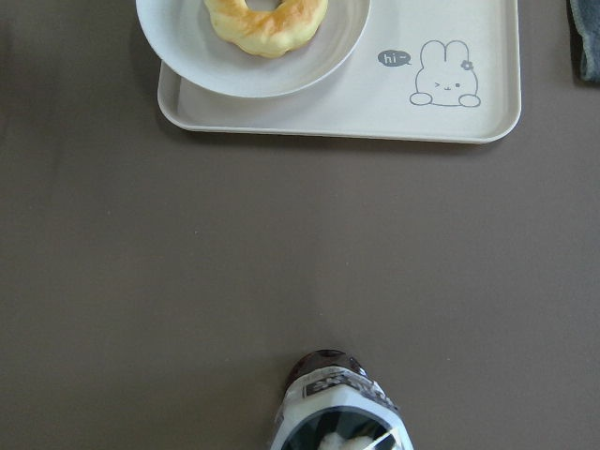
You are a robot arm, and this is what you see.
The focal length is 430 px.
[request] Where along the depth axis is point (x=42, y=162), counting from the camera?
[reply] 0.378m
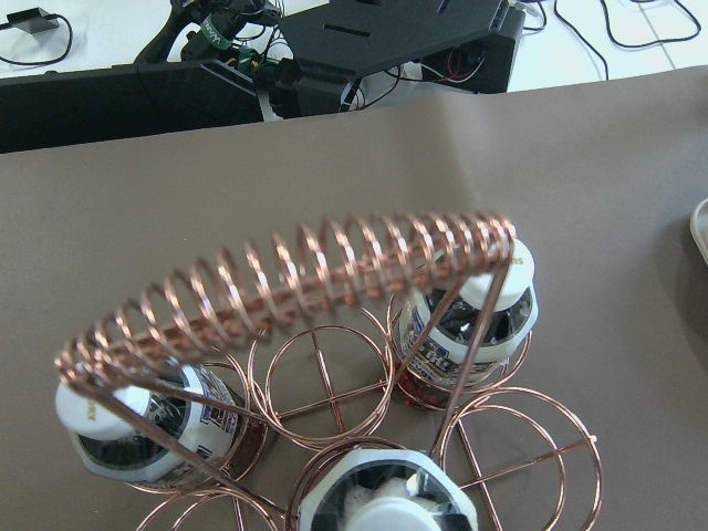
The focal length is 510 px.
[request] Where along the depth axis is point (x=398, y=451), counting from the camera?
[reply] 0.175m
